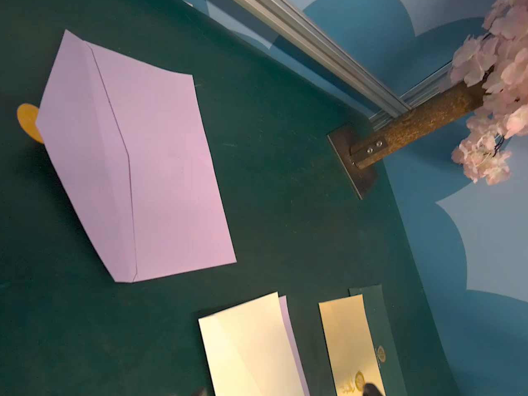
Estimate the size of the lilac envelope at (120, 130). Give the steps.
True size ≈ 21.4 cm
Edges: (101, 47), (156, 277)
Size in the image = sqrt((156 - 101)^2 + (277 - 47)^2) = 236 px
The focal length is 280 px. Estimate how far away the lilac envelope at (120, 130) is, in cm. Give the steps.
Depth = focal length * true size / size in the image = 280 * 21.4 / 236 = 25.4 cm
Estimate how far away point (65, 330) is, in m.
0.19
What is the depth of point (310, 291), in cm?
38.1
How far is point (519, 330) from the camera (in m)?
0.61
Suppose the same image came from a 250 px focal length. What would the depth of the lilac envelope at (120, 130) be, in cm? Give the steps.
Depth = focal length * true size / size in the image = 250 * 21.4 / 236 = 22.7 cm
